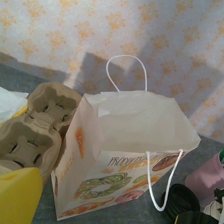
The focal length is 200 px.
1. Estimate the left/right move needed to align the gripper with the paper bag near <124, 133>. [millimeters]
Left by 22 mm.
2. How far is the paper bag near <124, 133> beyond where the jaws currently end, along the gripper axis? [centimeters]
32.3 cm.
